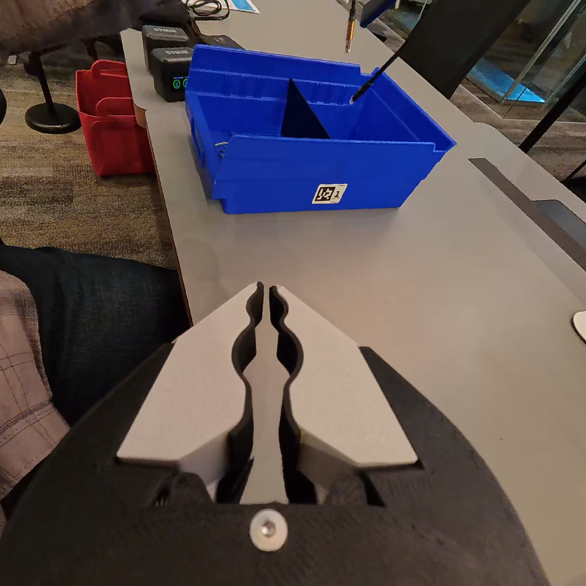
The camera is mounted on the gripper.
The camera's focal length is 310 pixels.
<question>I want to know how far the grey tabletop at (397,287) is from the camera. I need it in centimeters. Digits only.</question>
<answer>38.4</answer>
<question>Guess how far the blue plastic divided bin at (297,172) is from the lens. I need it in centimeters. Digits only.</question>
<answer>36.3</answer>
<question>Tell me if point (167,80) is nearer to the camera than 100 centimetres.</question>
<answer>yes</answer>
